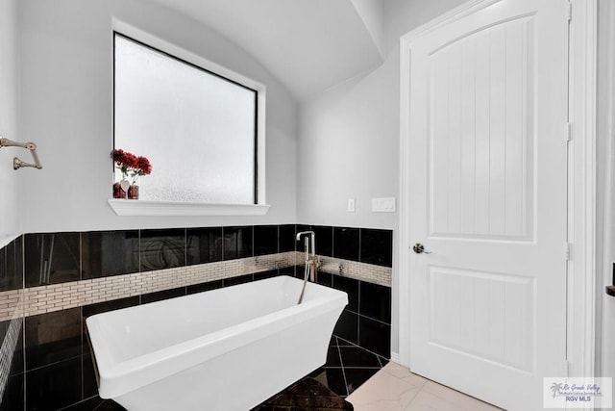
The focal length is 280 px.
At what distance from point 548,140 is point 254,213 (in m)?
2.04

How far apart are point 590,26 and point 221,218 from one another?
2.46 metres

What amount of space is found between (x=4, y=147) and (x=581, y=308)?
2617mm

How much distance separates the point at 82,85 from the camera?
162 cm

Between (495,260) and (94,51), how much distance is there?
8.72 feet

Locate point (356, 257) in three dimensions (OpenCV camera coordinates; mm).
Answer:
(406, 434, 2354)

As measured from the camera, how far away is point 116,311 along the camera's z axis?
5.27 feet

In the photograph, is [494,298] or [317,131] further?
[317,131]

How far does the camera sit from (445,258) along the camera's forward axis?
1837 mm

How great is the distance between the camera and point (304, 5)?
76.2 inches

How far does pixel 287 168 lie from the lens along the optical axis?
9.17ft

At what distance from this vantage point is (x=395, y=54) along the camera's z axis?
2.10 meters

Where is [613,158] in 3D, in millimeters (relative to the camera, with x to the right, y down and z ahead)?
(1416, -218, 1302)

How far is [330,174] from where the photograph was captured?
8.40 feet

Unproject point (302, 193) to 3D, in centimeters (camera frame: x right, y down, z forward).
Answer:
(-5, -12, 281)

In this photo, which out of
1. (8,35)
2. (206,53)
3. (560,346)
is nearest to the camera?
(8,35)

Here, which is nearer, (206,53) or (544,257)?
(544,257)

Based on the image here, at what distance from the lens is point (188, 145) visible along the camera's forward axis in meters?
2.22

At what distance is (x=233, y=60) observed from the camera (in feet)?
7.77

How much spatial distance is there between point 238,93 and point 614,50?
2.40m

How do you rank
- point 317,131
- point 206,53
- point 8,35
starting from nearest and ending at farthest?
point 8,35, point 206,53, point 317,131

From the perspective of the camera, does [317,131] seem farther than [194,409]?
Yes

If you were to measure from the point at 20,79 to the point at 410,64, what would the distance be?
90.9 inches
